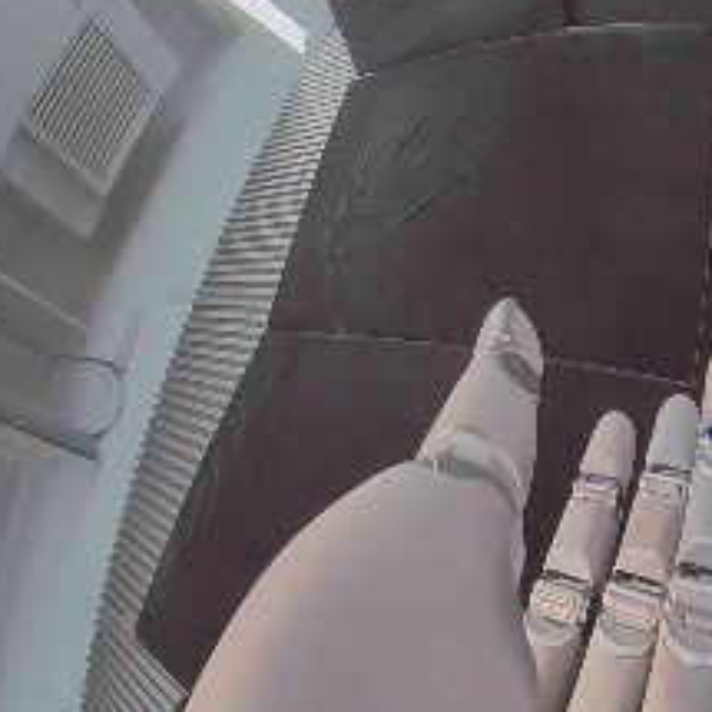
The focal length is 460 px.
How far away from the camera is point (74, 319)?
1775 millimetres

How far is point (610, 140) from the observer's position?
0.817m

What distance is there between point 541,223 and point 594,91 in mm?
341

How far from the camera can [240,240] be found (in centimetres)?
151.2

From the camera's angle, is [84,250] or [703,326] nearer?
[703,326]

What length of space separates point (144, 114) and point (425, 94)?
4.520 feet

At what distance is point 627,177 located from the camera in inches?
30.04

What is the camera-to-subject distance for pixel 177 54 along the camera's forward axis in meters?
2.065

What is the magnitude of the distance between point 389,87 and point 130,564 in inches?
54.28

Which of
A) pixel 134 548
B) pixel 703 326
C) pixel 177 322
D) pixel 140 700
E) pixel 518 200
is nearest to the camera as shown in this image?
pixel 703 326

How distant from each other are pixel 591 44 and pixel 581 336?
70.1cm

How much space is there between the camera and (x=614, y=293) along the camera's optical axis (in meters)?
0.694

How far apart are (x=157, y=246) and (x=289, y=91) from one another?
71.0cm

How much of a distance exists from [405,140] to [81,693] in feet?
5.662

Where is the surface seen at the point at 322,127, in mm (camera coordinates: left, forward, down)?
(127, 1489, -612)

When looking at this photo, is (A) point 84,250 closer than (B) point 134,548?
No

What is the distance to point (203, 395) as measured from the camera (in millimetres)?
1314

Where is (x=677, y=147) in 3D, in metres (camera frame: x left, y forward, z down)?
(-0.603, 0.727, -0.374)

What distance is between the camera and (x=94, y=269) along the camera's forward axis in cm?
183.9

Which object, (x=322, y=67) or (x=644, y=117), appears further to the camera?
(x=322, y=67)

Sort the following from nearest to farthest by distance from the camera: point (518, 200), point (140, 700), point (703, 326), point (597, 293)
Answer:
point (703, 326) → point (597, 293) → point (518, 200) → point (140, 700)

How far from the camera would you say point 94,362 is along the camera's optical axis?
5.591 feet

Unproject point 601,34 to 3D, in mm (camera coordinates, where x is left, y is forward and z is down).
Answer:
(-569, 967, -701)
